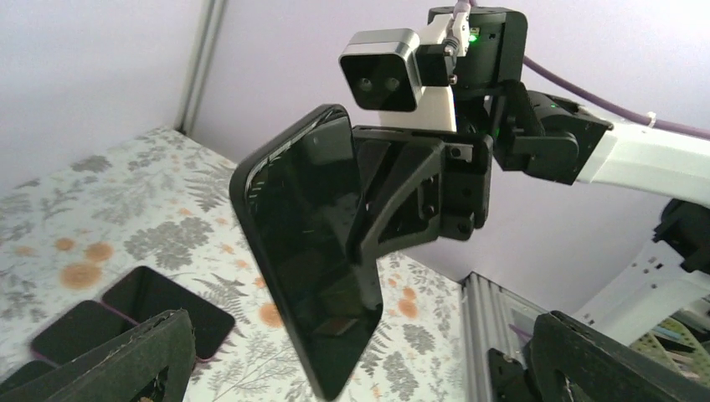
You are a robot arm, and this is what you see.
Looking down the gripper's axis, how far ahead of the tips is the black phone seen at (x=294, y=184) (meters)? Roughly is fine. Reply in plain English. -> About 0.05 m, forward only.
wrist camera: gripper needs up or down to point at the black phone seen at (x=294, y=184)? Reply in plain English. -> Up.
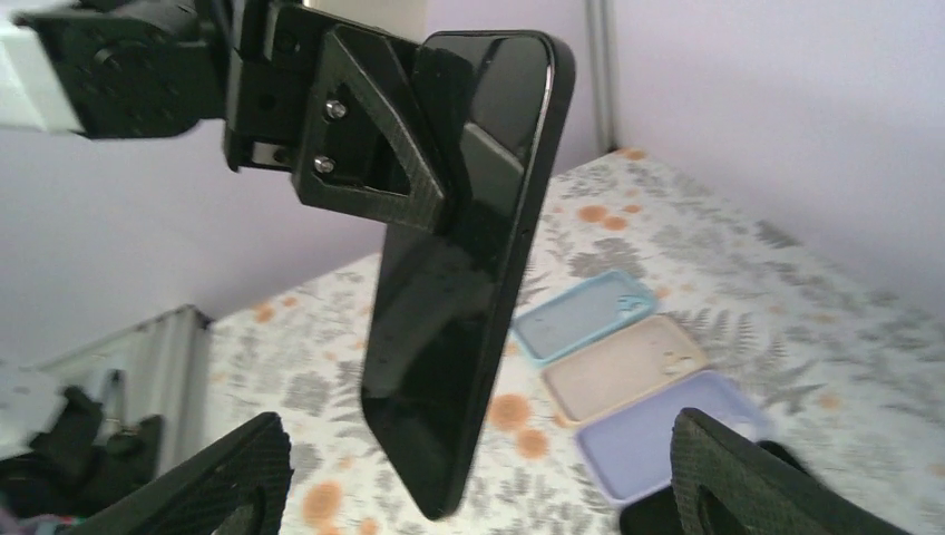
Looking down the gripper's axis, how far ahead of the tips is the lilac case seen at (x=624, y=440) (meters)? Roughly is fine. Reply in plain English. -> About 0.25 m, forward only.
wrist camera: gripper needs up or down to point at the black phone seen at (x=490, y=77)? Reply in plain English. -> Up.
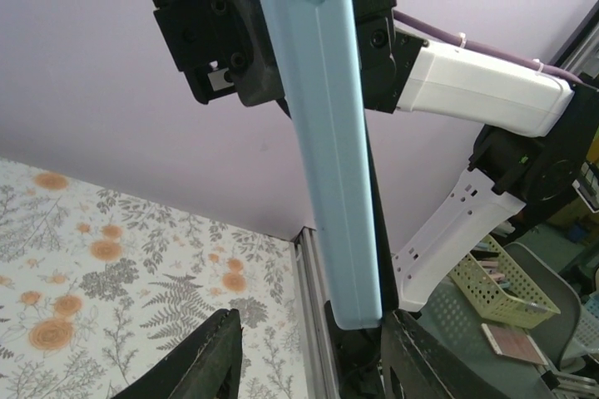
wrist camera: gripper needs up or down to point at the light blue case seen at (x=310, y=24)? Reply in plain English. -> Up.
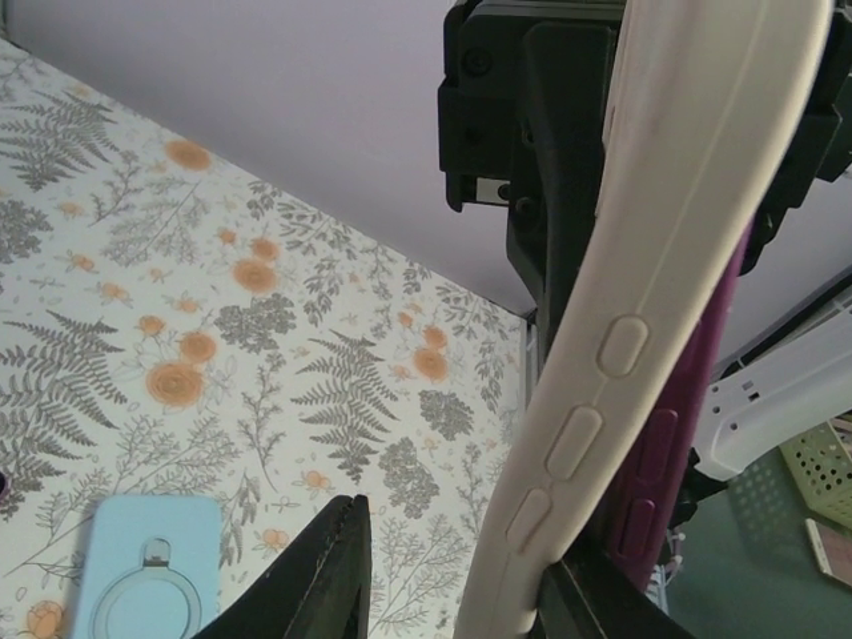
wrist camera: gripper needs up or down to point at the beige case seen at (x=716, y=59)? Reply in plain English. -> Up.
